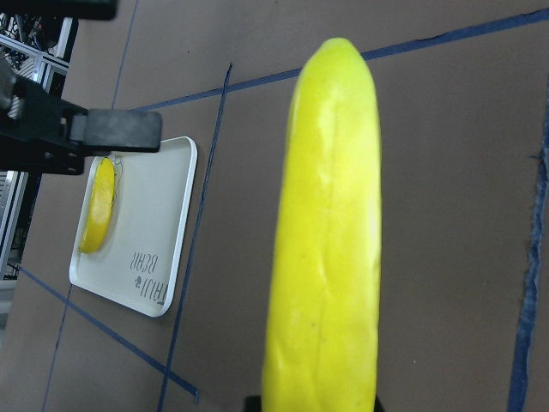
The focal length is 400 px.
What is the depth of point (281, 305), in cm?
10.8
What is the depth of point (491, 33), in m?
0.321
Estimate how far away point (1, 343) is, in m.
1.080
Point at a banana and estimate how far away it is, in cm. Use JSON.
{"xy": [321, 351], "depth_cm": 10.2}
